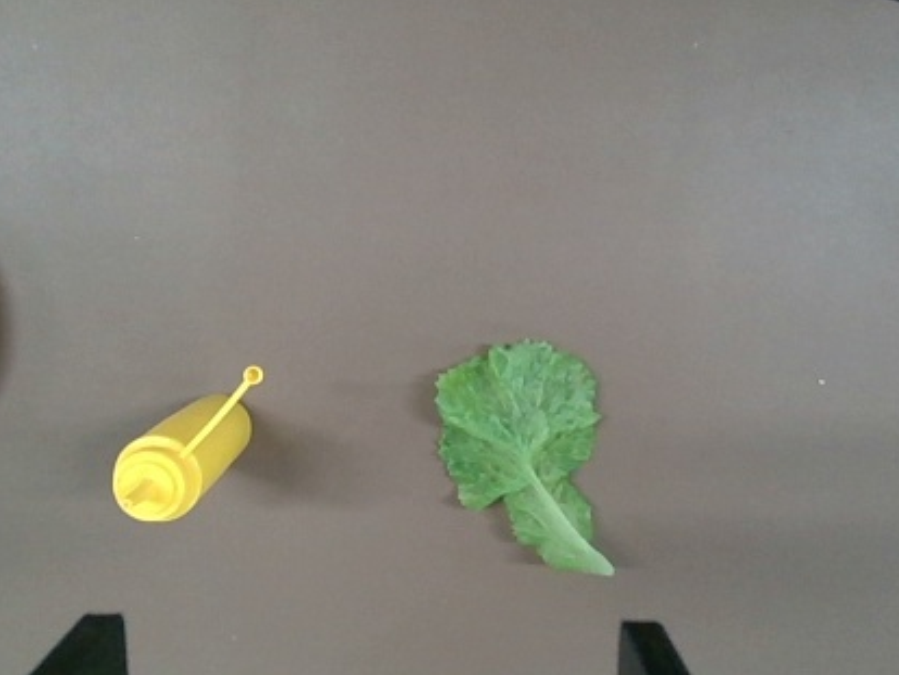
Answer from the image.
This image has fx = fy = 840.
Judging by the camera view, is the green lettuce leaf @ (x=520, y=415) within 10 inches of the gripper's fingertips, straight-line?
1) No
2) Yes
1) No
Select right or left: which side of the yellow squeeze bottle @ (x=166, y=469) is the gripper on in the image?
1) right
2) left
1) right
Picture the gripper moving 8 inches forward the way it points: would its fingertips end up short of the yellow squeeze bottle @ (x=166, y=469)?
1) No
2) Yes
2) Yes
